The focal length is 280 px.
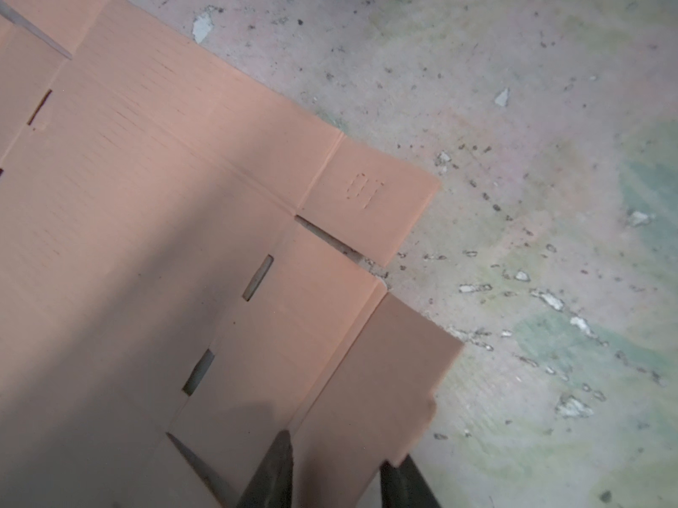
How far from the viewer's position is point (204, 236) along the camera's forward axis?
12.7cm

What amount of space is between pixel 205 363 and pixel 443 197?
118 millimetres

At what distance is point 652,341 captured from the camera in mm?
99

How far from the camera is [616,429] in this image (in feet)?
0.315

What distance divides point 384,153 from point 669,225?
10.2cm

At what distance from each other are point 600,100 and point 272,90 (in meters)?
0.129

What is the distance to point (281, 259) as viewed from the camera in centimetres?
12.0

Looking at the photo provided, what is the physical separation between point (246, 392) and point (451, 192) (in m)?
0.113

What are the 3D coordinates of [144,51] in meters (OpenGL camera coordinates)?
(-0.095, 0.092, -0.146)

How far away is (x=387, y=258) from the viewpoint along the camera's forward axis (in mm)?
99

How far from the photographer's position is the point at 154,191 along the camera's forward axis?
13.4cm

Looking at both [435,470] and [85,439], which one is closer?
[435,470]

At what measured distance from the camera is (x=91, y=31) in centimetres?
15.2

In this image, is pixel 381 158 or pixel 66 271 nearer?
pixel 381 158

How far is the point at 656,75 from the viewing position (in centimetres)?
11.1

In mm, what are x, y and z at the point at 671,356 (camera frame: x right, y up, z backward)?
(114, -33, -97)

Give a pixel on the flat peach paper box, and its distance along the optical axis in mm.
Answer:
(135, 221), 134 mm
